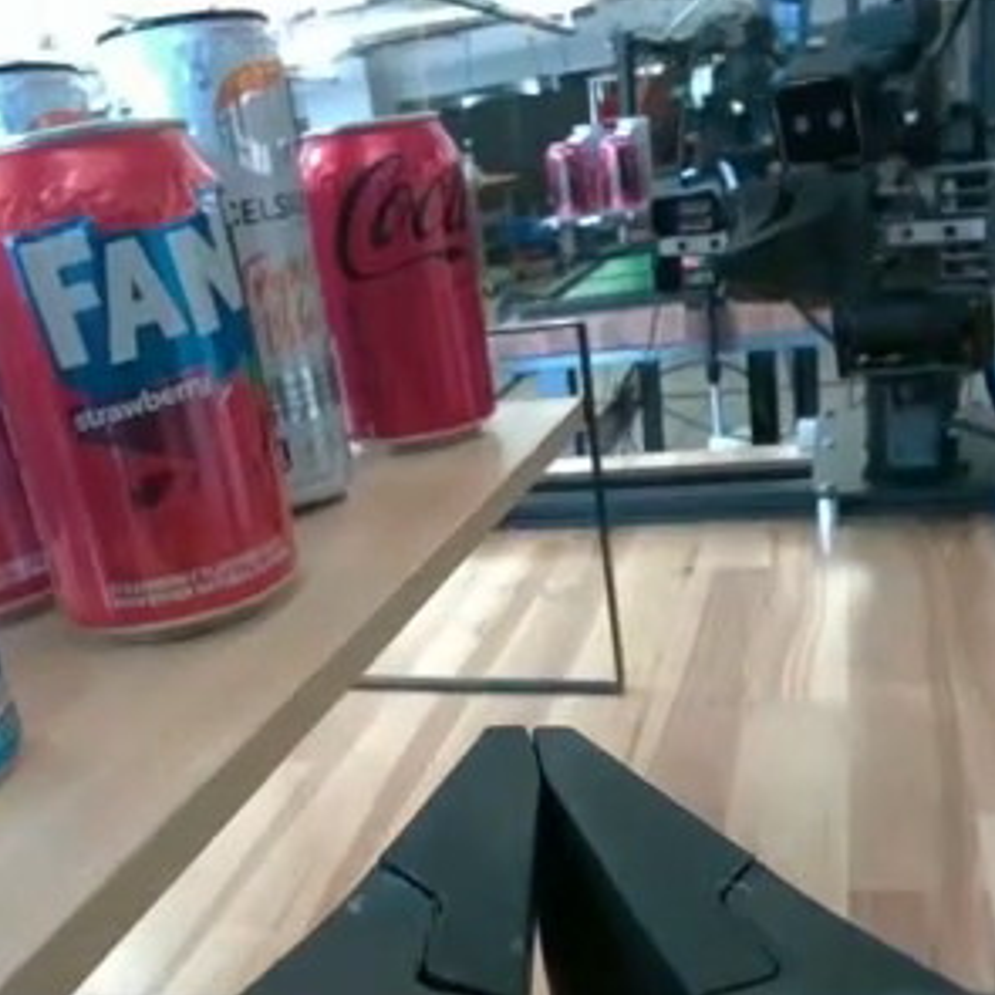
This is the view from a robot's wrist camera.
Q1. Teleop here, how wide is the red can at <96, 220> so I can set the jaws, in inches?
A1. Just about 2.3 in.

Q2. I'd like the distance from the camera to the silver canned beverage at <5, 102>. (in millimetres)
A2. Looks like 341 mm.

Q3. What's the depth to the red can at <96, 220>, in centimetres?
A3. The camera is 23.7 cm from the red can at <96, 220>.

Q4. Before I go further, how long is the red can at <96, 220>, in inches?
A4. It's about 4.6 in long.

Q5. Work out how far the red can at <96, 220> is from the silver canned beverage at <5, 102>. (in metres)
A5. Straight line: 0.141 m.

